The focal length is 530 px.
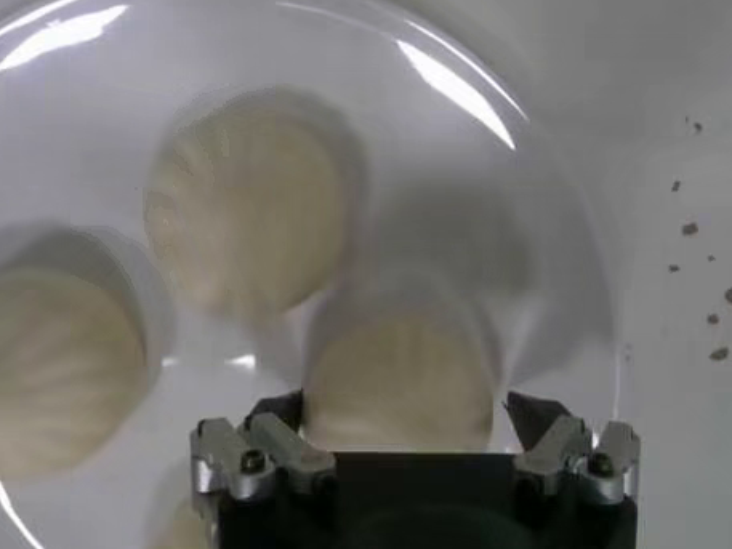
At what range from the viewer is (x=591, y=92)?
0.24 meters

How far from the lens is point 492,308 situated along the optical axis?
0.785 feet

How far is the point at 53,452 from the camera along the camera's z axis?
19.7cm

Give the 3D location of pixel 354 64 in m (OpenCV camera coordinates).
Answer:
(-0.004, -0.087, 0.221)

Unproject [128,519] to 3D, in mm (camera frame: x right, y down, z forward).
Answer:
(-103, 106, 231)

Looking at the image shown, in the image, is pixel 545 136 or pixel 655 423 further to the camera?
pixel 655 423

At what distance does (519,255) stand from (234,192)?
0.13 m

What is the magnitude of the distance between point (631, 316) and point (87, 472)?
257mm

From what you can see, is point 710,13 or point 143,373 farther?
point 710,13

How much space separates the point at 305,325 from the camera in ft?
0.78

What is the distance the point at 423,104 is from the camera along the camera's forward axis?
0.738ft

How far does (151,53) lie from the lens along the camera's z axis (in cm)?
21.4

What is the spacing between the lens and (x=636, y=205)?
248 mm

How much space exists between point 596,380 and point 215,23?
226 millimetres

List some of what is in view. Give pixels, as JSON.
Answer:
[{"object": "small round cream-white dough bun", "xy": [399, 380]}]

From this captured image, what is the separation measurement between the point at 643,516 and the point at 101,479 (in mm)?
253

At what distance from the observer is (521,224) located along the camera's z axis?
23.3 cm
